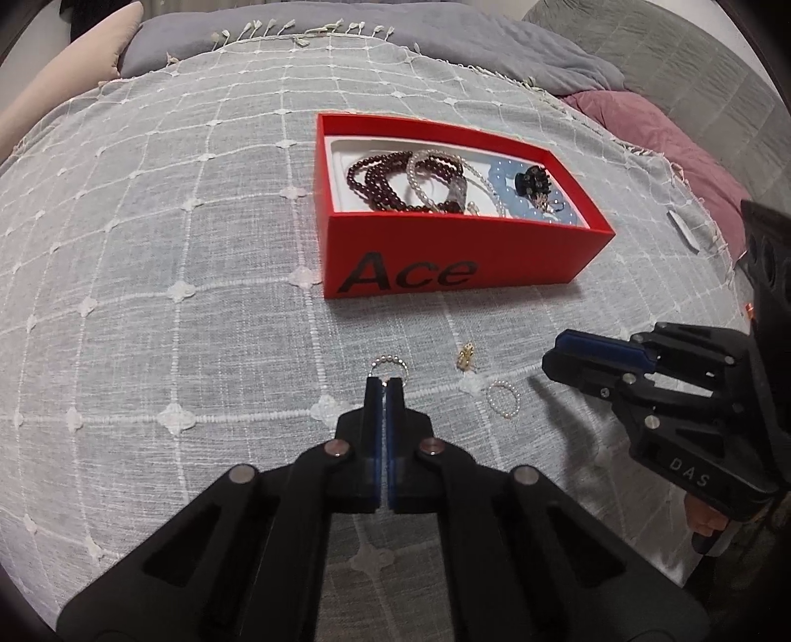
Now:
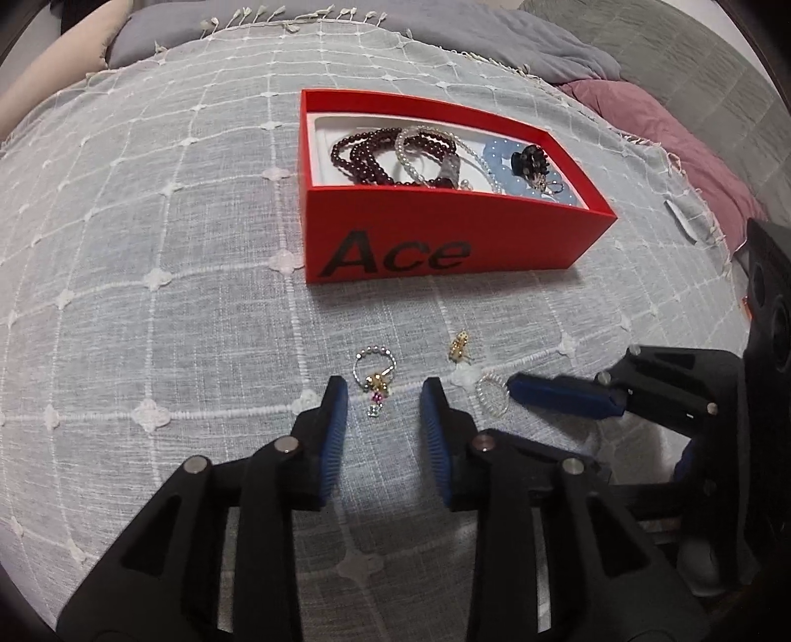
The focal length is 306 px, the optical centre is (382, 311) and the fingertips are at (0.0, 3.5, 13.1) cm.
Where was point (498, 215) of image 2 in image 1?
[502, 237]
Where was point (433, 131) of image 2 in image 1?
[441, 154]
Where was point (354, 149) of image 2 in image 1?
[368, 173]
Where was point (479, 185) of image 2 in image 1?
[485, 206]
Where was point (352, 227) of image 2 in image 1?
[368, 249]
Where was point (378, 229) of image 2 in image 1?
[392, 251]
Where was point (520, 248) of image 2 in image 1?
[523, 265]
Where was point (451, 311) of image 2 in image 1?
[458, 324]
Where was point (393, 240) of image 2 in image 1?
[406, 260]
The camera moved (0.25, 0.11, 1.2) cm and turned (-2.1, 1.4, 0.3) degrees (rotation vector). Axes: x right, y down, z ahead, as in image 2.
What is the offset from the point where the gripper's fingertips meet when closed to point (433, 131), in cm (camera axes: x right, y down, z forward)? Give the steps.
Match in image 1: (441, 154)
Lens distortion: too large to triangulate
Depth ≈ 14.8 cm
Right of the camera ≈ 2.8 cm
Down from the camera ≈ -10.1 cm
From the fingertips = (right, down, depth) - fingertips = (2.8, -10.1, 14.8) - (0.0, 3.5, 13.1) = (2.8, -13.6, 1.7) cm
Would closing now pinch that exact spot? no
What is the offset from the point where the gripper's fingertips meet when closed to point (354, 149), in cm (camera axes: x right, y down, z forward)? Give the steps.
Match in image 1: (368, 173)
Lens distortion: too large to triangulate
Depth ≈ 13.4 cm
Right of the camera ≈ -1.4 cm
Down from the camera ≈ -7.9 cm
From the fingertips = (right, down, depth) - fingertips = (-1.4, -7.9, 13.4) - (0.0, 3.5, 13.1) = (-1.4, -11.4, 0.3) cm
Would closing now pinch that exact spot? no
